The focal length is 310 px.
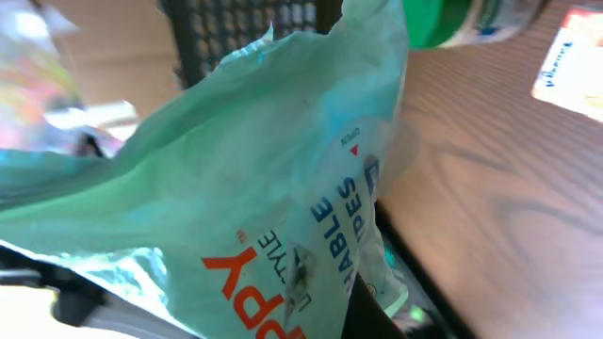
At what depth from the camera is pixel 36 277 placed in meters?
0.435

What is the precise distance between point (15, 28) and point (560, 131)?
3.432 feet

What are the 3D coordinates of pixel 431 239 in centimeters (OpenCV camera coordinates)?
(16.6, 8.9, 37.9)

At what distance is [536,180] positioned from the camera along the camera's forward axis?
0.761ft

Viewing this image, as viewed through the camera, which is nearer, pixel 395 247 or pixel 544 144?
pixel 544 144

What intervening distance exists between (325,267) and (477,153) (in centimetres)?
27.1

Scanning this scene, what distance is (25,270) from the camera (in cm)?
43.2

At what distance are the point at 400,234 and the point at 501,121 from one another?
0.245m

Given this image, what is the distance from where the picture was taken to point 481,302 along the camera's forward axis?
314mm

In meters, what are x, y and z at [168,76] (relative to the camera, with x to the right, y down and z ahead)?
(-0.382, -0.268, 0.892)

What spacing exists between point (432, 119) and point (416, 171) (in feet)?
0.249

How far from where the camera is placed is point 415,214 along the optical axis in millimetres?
406

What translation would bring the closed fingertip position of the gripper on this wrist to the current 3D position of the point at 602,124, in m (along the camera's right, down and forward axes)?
(0.185, -0.061, 0.090)

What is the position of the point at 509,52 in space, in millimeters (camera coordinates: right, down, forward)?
(162, -90, 233)

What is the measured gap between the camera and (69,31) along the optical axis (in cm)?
75.7

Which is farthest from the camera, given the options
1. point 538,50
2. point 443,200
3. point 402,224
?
point 402,224

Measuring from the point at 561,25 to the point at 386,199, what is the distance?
31.5 centimetres

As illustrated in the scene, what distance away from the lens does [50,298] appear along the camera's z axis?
0.447 meters

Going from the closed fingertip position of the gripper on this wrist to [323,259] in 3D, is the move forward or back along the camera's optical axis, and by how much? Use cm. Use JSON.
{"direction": "back", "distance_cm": 2.7}

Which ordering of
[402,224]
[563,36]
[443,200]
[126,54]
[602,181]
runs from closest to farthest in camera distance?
[563,36] < [602,181] < [443,200] < [402,224] < [126,54]

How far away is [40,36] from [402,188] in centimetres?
91.7

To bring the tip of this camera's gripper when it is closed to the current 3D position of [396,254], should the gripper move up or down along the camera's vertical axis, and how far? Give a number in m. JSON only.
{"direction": "down", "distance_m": 0.093}

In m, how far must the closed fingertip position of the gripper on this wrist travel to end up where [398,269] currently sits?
0.387

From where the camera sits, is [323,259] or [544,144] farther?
[544,144]

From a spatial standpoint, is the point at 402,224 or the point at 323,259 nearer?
the point at 323,259

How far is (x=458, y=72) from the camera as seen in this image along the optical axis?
0.943 feet

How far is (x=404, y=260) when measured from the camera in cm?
44.0
